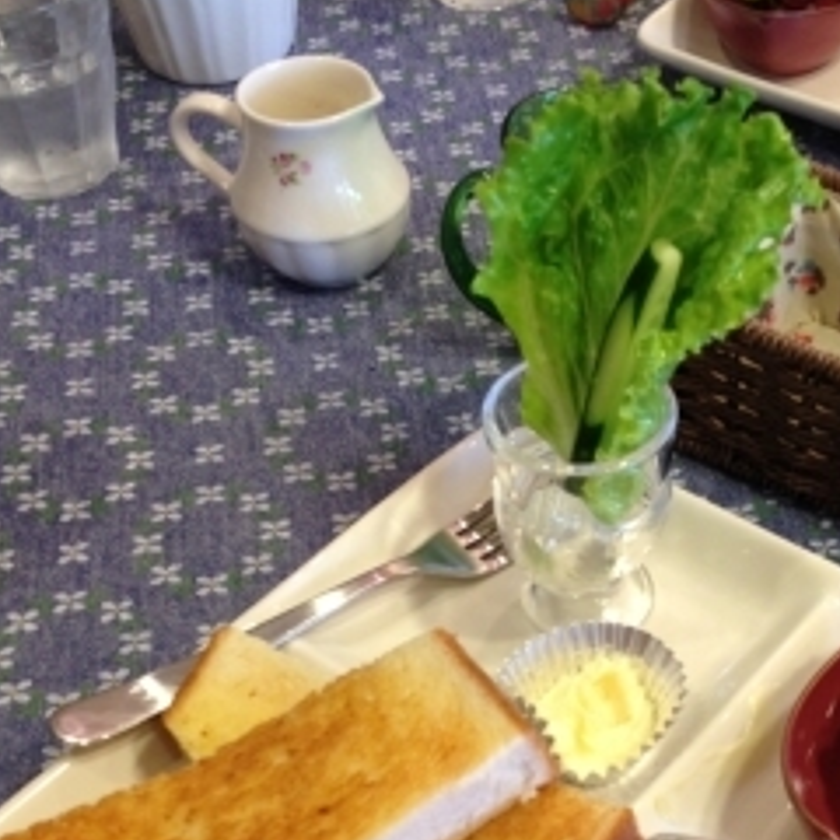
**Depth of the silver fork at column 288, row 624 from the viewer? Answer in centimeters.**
approx. 57 cm

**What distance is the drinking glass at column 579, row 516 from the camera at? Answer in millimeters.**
approx. 574 mm

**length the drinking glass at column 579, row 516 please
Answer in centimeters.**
approx. 7 cm

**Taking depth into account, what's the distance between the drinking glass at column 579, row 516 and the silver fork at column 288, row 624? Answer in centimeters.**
approx. 7 cm

